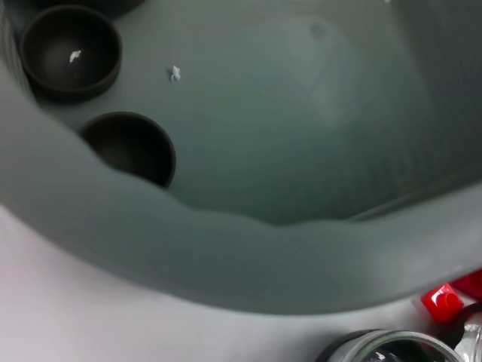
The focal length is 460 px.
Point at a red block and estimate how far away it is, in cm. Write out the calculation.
Location: (442, 302)
Opposite edges: (434, 290), (452, 316)
Size in pixels = √((452 - 434)² + (316 - 290)²) = 32 px
Physical size ≈ 1.7 cm
Distance = focal length · physical size / size in pixels = 460 · 1.7 / 32 = 24.4 cm
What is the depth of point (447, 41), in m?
0.315
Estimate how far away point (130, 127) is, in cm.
23.1
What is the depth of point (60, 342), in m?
0.213
